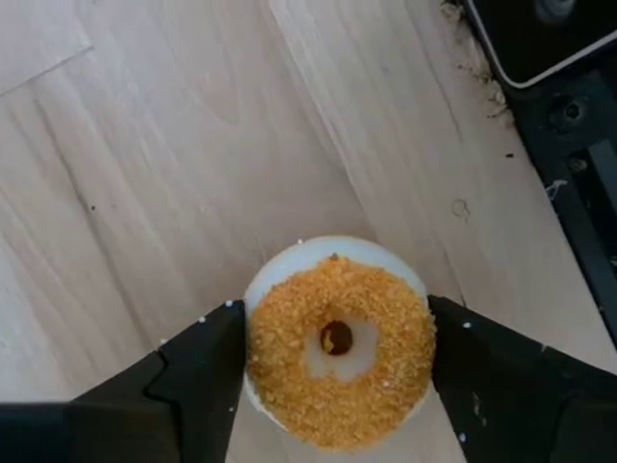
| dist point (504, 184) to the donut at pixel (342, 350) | 6 cm |
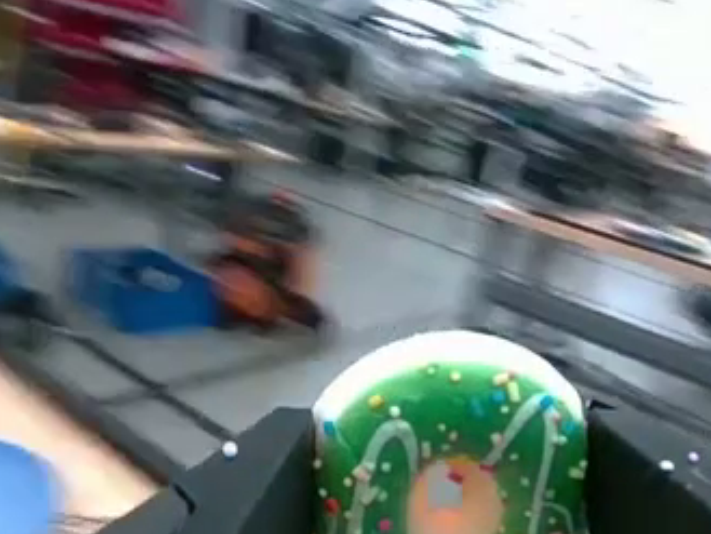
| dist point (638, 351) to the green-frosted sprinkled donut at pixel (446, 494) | 272 cm |
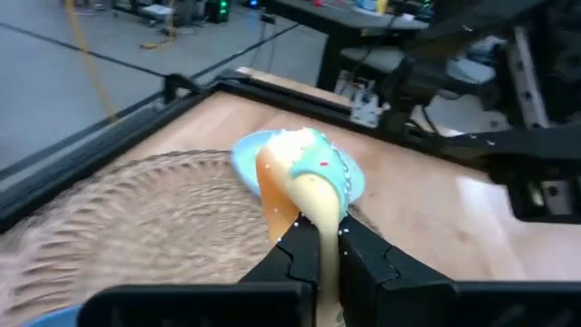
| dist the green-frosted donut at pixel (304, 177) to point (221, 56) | 340 cm |
